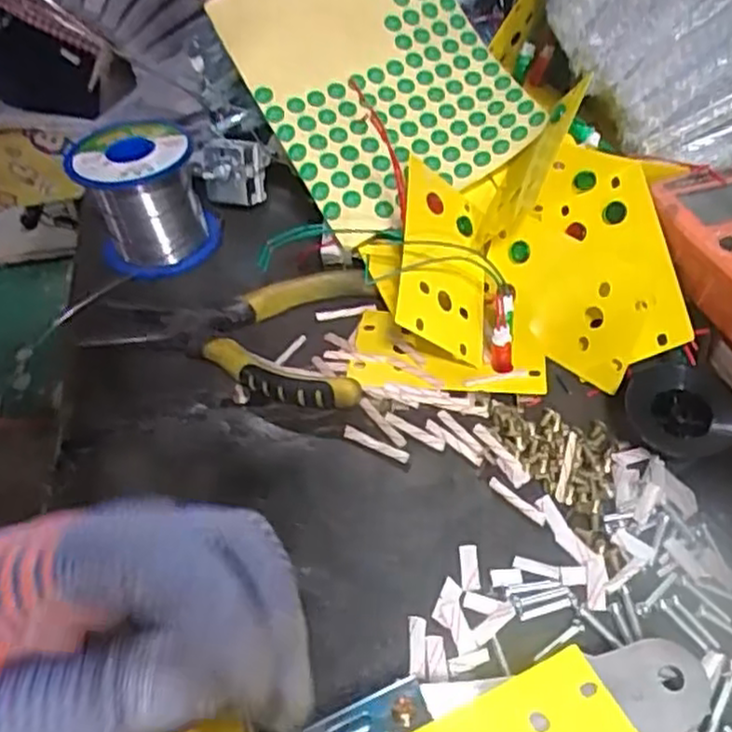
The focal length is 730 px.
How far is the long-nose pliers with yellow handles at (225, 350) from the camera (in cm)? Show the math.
Endpoints: (80, 342), (375, 291)
Real size: about 14.9 cm
Apparent size = sqrt((375 - 80)^2 + (342 - 291)^2) = 299 px
Distance from the camera = focal length * real size / apparent size = 730 * 14.9 / 299 = 36.4 cm
